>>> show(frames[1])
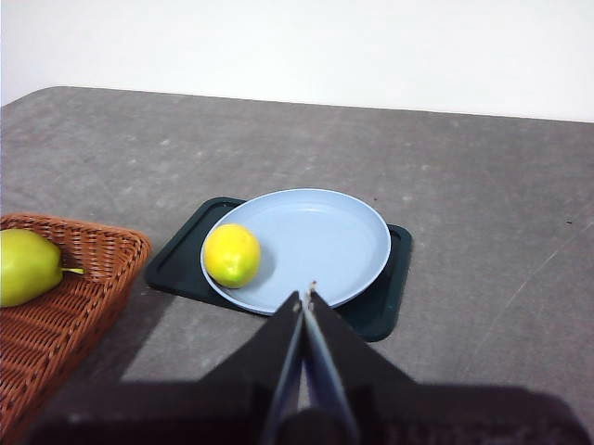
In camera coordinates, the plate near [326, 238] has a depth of 47.3 centimetres.
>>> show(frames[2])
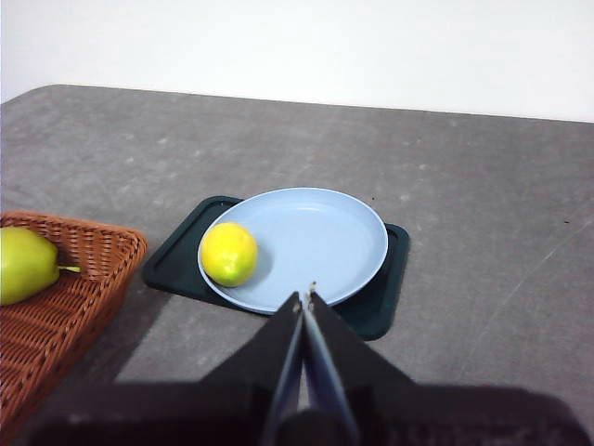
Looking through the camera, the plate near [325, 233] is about 47.7 centimetres away.
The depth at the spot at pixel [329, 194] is 50.5 centimetres.
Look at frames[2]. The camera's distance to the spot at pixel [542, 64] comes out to 65.6 centimetres.
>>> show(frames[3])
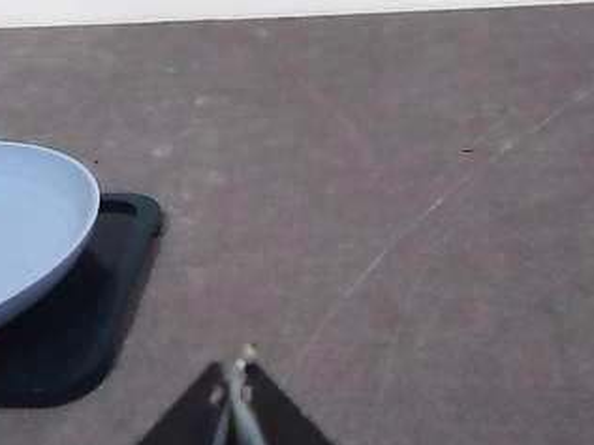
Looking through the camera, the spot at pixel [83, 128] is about 56.5 centimetres away.
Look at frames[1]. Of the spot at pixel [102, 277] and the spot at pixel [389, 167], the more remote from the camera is the spot at pixel [389, 167].
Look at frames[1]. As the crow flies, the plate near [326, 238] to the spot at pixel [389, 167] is 19.4 centimetres.
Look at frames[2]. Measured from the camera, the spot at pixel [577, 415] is 31.7 centimetres away.
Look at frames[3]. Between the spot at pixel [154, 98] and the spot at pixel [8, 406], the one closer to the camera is the spot at pixel [8, 406].
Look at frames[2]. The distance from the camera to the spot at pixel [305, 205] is 50.9 centimetres.
